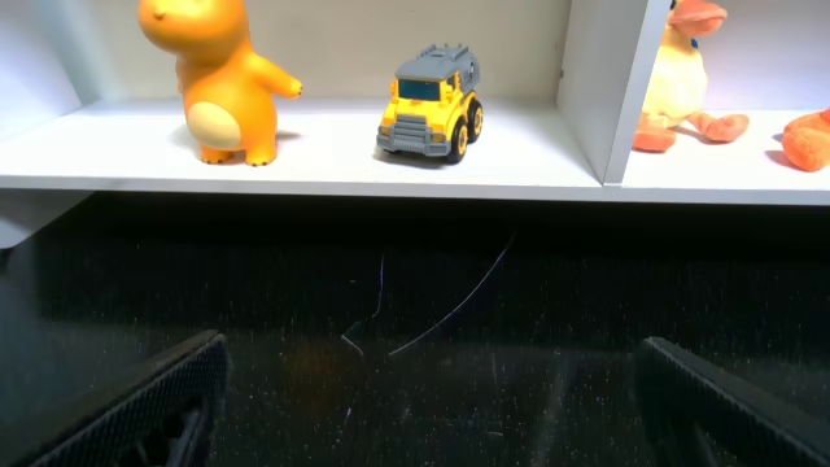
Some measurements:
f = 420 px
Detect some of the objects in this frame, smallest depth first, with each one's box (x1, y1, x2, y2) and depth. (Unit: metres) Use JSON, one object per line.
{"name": "orange dinosaur figurine", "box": [782, 109, 830, 171], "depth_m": 0.279}
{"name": "yellow toy truck", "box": [377, 44, 484, 163], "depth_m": 0.291}
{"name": "orange dinosaur figurine", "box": [139, 0, 302, 166], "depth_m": 0.295}
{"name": "yellow plush duck", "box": [634, 0, 748, 152], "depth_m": 0.320}

